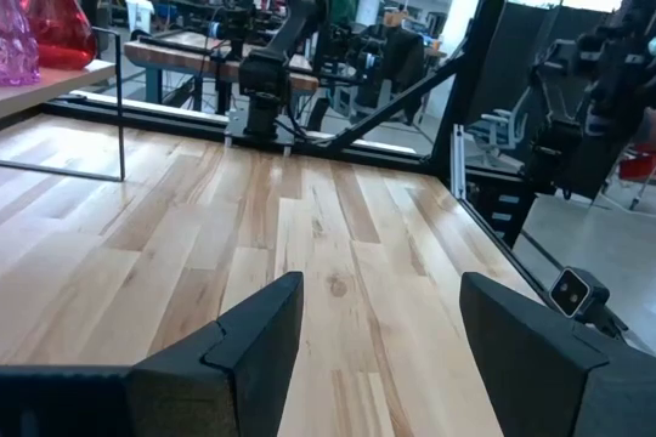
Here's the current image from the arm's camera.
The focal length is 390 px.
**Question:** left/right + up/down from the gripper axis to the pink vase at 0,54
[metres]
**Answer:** left: 0.269 metres, then up: 0.074 metres

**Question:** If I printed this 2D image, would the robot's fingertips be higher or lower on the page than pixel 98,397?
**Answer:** higher

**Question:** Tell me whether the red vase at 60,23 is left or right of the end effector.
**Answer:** left

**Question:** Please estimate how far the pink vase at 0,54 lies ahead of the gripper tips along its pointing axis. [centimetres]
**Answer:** 21.3 centimetres

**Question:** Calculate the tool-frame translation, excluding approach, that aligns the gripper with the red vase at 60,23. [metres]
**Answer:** left: 0.289 metres, then up: 0.107 metres

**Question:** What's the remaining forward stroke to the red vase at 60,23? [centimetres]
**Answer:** 31.4 centimetres

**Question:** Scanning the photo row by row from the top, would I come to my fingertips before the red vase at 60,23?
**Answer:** no

